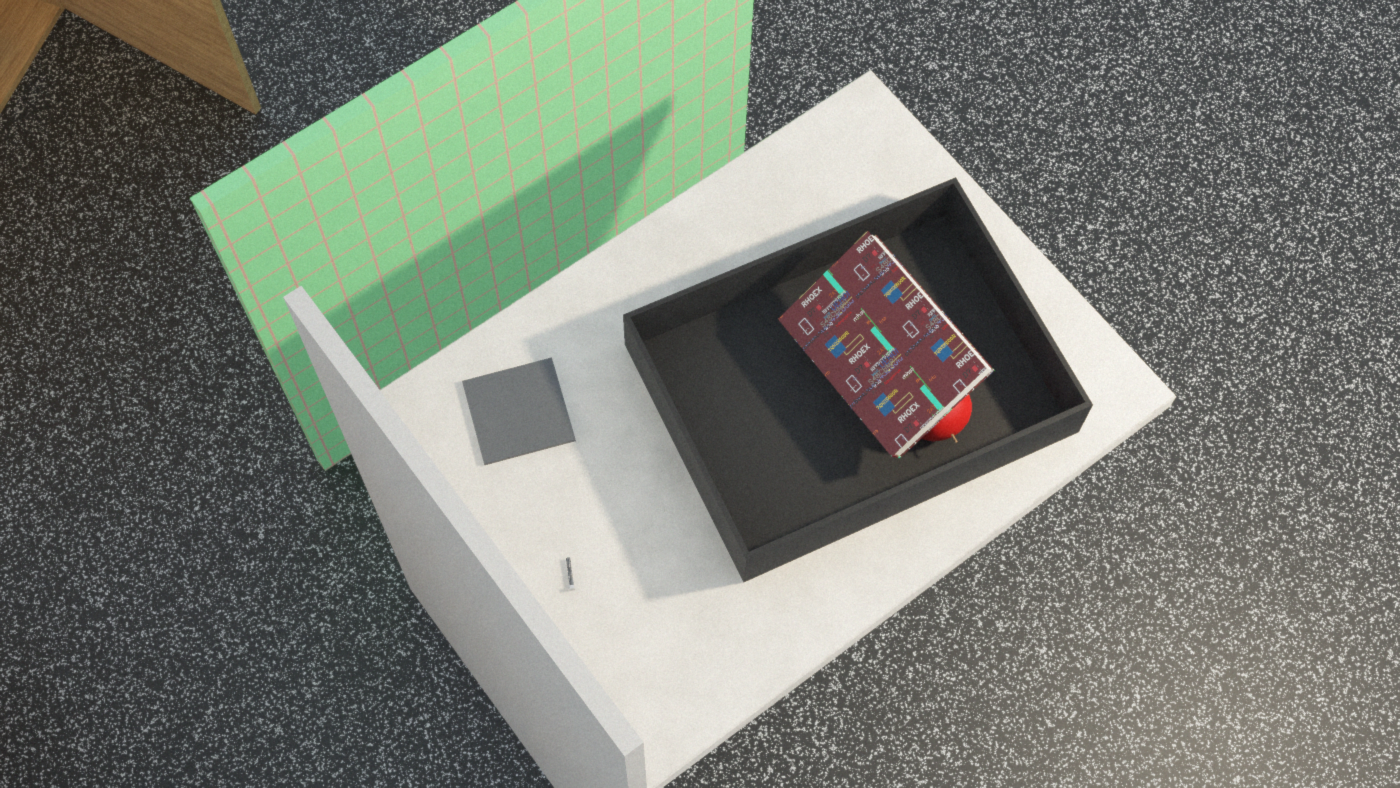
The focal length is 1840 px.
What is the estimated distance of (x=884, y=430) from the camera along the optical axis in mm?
1898

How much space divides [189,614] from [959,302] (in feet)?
3.88

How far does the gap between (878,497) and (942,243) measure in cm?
35.1

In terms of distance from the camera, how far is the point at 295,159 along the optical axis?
1971 millimetres

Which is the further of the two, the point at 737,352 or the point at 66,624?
the point at 66,624

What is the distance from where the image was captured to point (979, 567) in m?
2.57

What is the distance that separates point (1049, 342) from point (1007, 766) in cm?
76.4

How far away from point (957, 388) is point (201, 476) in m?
1.23

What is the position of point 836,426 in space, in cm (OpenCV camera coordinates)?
(14.6, 3.5, 196.9)

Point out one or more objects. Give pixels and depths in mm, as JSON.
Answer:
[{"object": "book", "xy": [885, 345], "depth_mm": 1906}]

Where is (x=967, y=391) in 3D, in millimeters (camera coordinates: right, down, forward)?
(274, -3, 1885)

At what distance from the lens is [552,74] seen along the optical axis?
7.134ft

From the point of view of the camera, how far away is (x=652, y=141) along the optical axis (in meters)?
2.47

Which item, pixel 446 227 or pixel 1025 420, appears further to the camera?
pixel 446 227

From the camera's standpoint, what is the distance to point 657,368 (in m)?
1.99

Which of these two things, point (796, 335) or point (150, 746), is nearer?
point (796, 335)

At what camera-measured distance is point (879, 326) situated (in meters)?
1.91

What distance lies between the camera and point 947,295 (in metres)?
2.03
